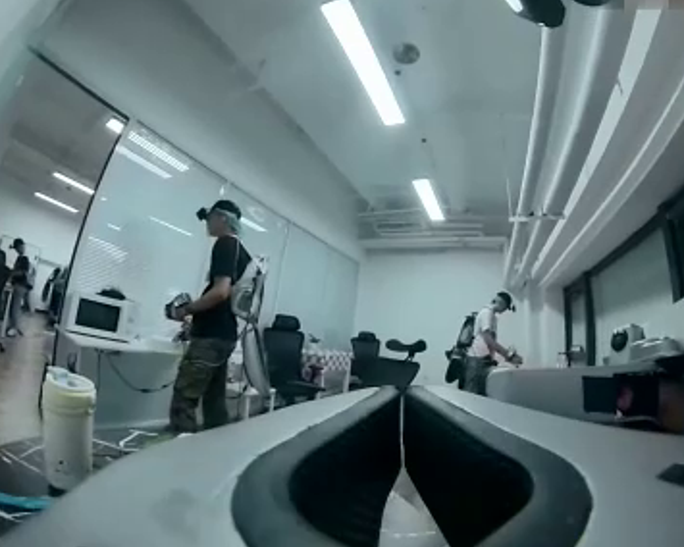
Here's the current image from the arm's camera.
Depth-wise, the spot at [245, 70] or the standing person at [218, 312]: which comes first?
the standing person at [218, 312]
Depth-wise, the spot at [201, 257] or the spot at [278, 180]: which comes first?
the spot at [201, 257]
Depth-wise, the spot at [588, 278] or the spot at [578, 185]: which comes first?
the spot at [578, 185]
Depth-wise, the spot at [548, 355] or the spot at [401, 182]: which comes first?
the spot at [548, 355]
